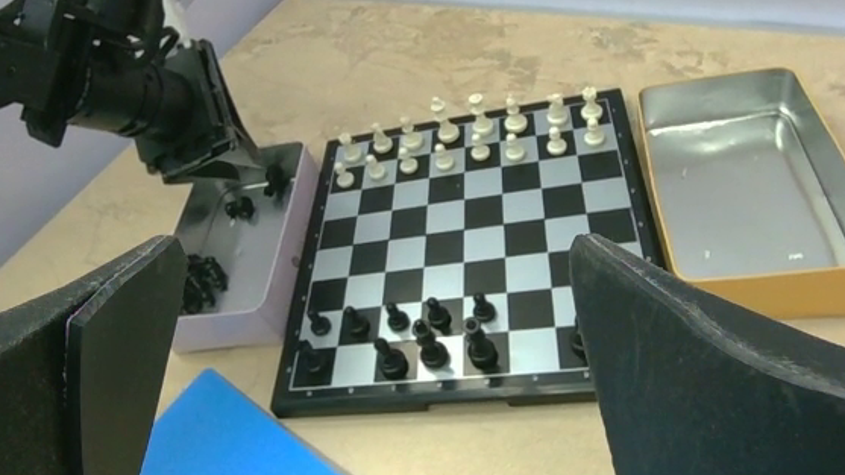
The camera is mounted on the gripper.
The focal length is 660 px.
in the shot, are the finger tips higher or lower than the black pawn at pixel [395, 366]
In the shot, the finger tips appear higher than the black pawn at pixel [395, 366].

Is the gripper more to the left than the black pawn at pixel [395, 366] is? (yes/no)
yes

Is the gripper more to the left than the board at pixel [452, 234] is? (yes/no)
yes

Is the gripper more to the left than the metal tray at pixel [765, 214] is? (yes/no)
yes

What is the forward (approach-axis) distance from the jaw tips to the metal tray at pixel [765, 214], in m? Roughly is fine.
Still 0.19 meters.

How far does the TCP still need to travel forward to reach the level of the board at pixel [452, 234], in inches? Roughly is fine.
8 inches more.

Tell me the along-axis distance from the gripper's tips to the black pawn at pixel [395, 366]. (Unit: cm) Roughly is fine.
About 10 centimeters.

